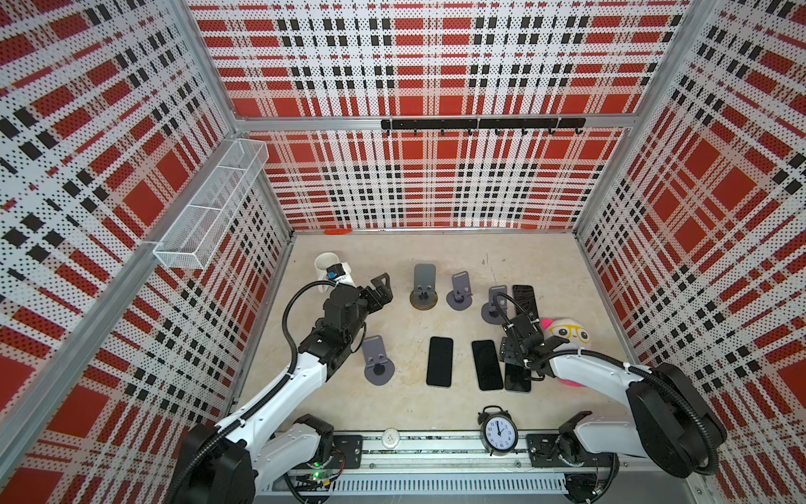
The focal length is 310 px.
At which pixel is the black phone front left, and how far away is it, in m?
(439, 370), 0.876 m
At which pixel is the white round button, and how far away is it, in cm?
(390, 437), 76.2 cm
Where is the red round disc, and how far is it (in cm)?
(333, 232), 127.3 cm
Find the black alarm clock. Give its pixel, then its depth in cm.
(500, 434), 75.0 cm
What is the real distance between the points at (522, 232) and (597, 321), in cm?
44.7
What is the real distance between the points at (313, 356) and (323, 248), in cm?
70.0
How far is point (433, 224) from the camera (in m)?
1.28
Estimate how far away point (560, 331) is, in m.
0.88
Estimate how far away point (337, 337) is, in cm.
61.9
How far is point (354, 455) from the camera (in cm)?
73.9
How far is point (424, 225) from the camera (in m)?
1.29
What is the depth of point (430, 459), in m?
0.74
